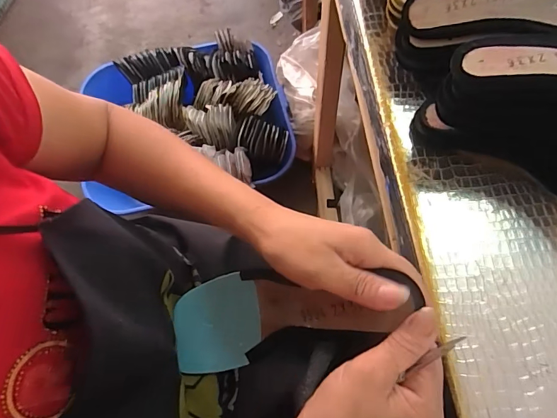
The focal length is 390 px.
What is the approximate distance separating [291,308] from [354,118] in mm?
698

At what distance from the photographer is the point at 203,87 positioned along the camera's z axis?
1084 millimetres

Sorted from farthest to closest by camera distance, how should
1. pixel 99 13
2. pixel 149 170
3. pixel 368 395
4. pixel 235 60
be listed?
pixel 99 13 → pixel 235 60 → pixel 149 170 → pixel 368 395

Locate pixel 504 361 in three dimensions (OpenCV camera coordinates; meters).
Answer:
(0.178, 0.120, 0.309)

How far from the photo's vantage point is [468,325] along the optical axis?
319 millimetres

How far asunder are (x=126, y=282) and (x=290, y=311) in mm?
134

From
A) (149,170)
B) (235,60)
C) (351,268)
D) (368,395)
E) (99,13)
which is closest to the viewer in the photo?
(368,395)

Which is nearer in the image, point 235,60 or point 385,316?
point 385,316

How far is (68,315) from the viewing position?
24.6cm

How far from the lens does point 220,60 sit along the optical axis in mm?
1120

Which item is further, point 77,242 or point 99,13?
point 99,13

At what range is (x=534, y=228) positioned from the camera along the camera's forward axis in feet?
1.153

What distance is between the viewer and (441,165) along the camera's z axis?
0.385 metres

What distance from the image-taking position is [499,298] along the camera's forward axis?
1.058 feet

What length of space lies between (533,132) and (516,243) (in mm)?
95

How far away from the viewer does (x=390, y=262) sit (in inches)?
10.97

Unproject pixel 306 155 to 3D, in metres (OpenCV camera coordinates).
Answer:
(0.080, -0.154, 1.120)

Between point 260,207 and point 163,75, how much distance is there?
94.8 centimetres

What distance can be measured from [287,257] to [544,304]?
0.716 ft

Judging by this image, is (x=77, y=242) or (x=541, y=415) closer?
(x=77, y=242)

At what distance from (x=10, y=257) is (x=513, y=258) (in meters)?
0.370

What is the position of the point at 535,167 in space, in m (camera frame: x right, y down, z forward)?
(0.227, -0.037, 0.347)

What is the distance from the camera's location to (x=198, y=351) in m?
0.369
